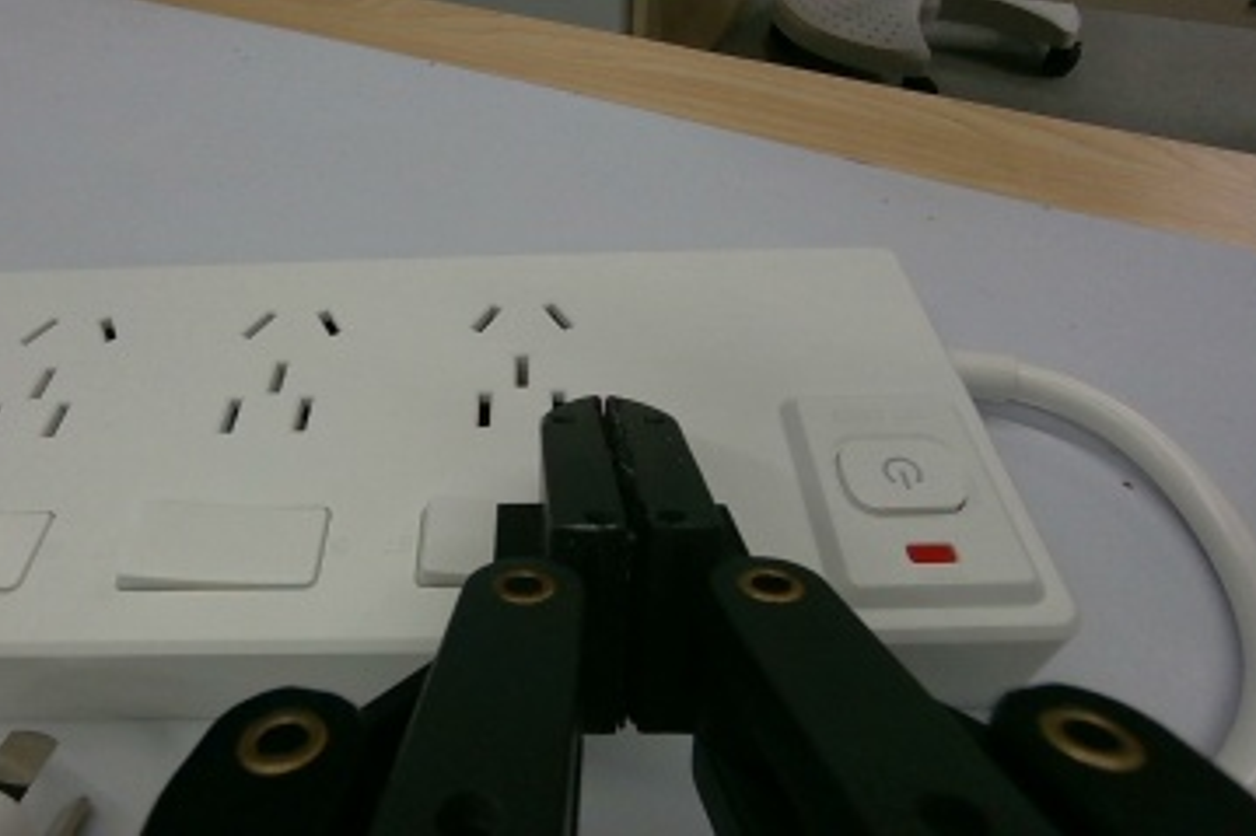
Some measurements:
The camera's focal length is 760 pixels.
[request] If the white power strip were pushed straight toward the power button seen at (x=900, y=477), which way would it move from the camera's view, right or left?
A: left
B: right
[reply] B
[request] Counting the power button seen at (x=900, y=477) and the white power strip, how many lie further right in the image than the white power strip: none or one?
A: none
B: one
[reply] B
